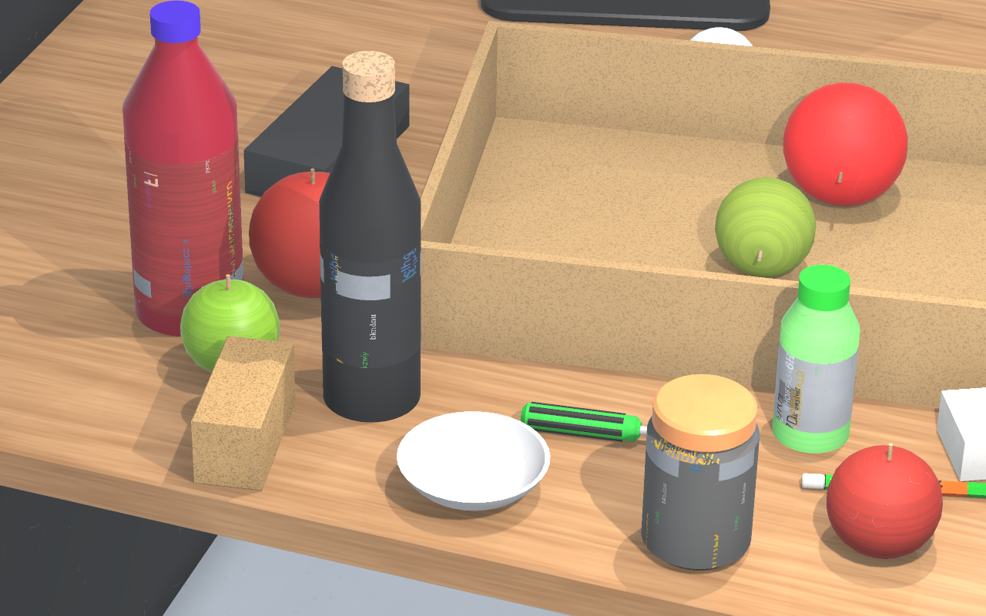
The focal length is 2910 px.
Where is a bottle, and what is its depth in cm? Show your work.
Position in the image: (816, 363)
Edge pixels: (808, 452), (826, 265)
Size in the image = √((826 - 808)² + (452 - 265)²) = 188 px
Physical size ≈ 11.6 cm
Distance from the camera = focal length × physical size / size in the image = 2910 × 11.6 / 188 = 179.6 cm
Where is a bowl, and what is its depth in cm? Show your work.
Position in the image: (473, 460)
Edge pixels: (397, 461), (549, 461)
Size in the image = 549 - 397 = 152 px
Physical size ≈ 8.9 cm
Distance from the camera = focal length × physical size / size in the image = 2910 × 8.9 / 152 = 170.4 cm
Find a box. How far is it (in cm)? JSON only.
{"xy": [243, 413], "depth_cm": 169.3}
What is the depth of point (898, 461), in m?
1.639
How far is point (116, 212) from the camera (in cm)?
196.2
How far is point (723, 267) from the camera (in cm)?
191.1
